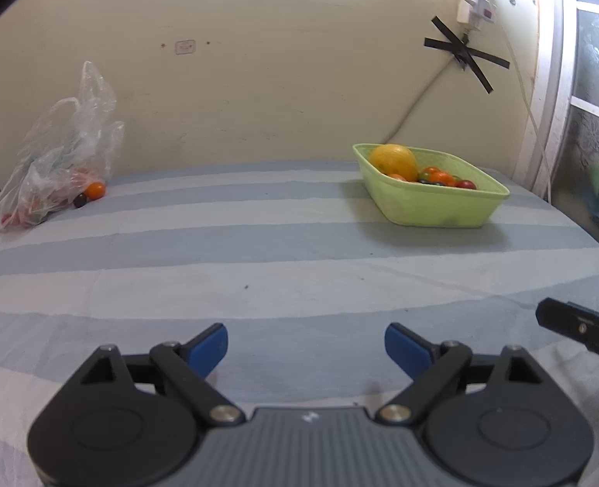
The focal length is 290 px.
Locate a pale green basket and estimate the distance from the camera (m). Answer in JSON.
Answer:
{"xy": [439, 205], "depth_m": 0.265}

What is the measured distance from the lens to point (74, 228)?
0.281m

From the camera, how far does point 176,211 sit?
309mm

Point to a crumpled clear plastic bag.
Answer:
(57,165)

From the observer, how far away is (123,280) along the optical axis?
0.689ft

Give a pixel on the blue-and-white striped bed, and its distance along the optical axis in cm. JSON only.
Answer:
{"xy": [264, 242], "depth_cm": 25.9}

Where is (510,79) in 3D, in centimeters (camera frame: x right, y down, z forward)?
(46.1, -37.7, 43.3)

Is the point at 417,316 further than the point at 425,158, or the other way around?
the point at 425,158

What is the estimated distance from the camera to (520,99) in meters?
0.462

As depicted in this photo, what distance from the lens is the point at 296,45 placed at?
386 millimetres

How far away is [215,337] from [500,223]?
36.7 centimetres

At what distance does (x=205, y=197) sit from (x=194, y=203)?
0.78 inches

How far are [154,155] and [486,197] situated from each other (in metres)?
0.504

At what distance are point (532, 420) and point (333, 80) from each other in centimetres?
49.9

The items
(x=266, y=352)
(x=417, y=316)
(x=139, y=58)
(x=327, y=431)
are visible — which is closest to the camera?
(x=327, y=431)

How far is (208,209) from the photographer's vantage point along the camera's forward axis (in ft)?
1.022

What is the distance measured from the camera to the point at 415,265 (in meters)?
0.236

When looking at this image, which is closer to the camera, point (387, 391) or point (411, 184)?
point (387, 391)

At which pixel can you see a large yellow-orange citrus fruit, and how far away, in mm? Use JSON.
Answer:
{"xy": [395, 161], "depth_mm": 313}

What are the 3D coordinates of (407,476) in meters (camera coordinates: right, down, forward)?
(0.019, 0.042, 0.037)

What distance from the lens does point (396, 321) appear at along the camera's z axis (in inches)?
7.31
